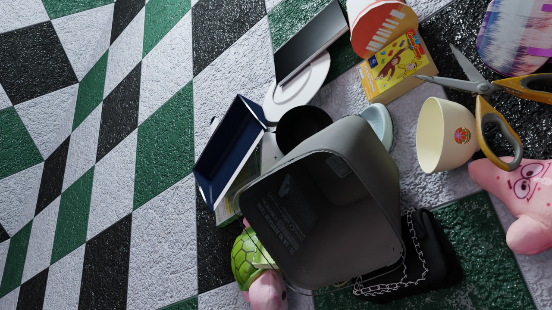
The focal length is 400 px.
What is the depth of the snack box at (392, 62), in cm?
74.5
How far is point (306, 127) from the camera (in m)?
0.812
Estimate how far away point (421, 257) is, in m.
0.550
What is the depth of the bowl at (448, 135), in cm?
60.9
